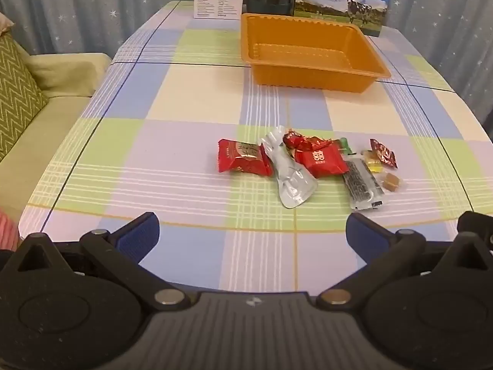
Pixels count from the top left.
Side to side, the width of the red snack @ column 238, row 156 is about 1.4 inches.
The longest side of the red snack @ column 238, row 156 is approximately 2.5 inches.
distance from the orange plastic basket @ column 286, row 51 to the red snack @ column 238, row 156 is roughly 14.2 inches
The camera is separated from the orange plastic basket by 23.9 inches.
